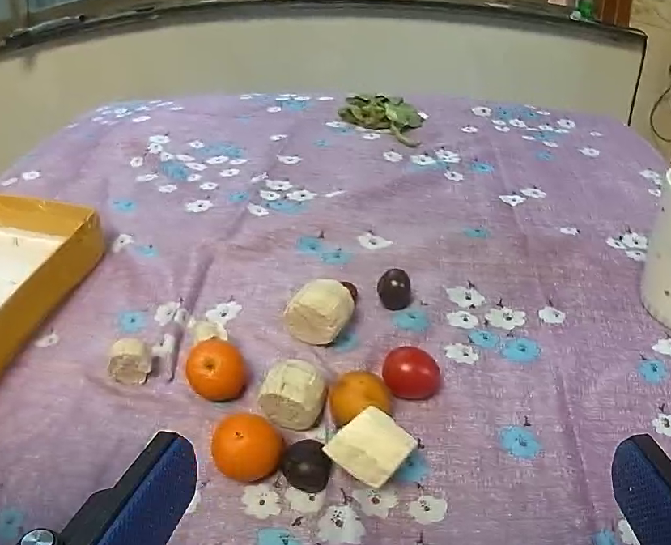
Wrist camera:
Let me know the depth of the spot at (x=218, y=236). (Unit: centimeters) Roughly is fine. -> 42cm
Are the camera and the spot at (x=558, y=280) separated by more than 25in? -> No
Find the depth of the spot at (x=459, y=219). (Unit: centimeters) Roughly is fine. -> 44cm
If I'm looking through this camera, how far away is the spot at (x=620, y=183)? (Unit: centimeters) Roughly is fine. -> 50cm
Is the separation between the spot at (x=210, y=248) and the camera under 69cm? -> Yes
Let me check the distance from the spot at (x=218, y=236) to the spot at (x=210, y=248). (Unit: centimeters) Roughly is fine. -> 2cm
